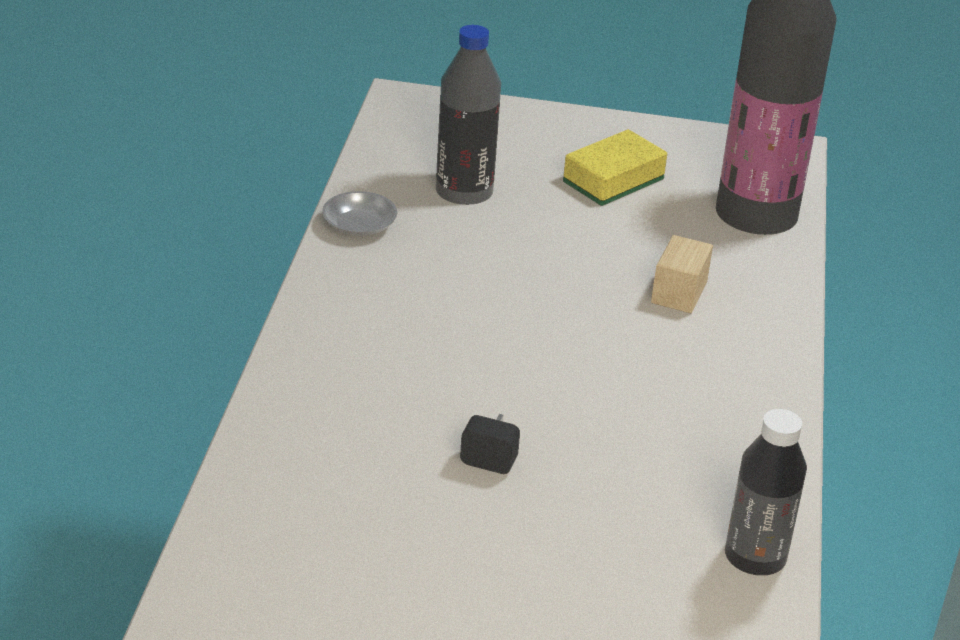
What's the distance from my viewpoint to the bowl @ (359, 213), in metres? -> ~1.85 metres
Which of the bottle @ (767, 496) and the sponge @ (614, 167) is at the greater distance from the camera? -> The sponge
The block @ (681, 274) or the point at (745, 571): which one is nearer the camera? -> The point at (745, 571)
